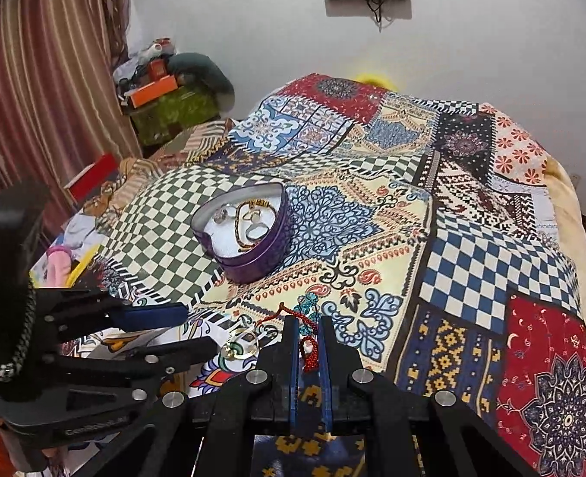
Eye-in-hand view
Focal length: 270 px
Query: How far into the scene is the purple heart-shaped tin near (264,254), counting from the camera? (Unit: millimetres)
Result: Roughly 222 millimetres.
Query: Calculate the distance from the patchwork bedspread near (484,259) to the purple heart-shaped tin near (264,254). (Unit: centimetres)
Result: Roughly 19.9 centimetres.
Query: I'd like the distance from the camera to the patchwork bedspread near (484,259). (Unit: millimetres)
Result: Roughly 195 millimetres.
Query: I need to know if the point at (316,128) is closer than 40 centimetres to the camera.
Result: No.
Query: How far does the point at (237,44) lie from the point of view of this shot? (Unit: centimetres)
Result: Roughly 129.3 centimetres.
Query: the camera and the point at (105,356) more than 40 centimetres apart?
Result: No.
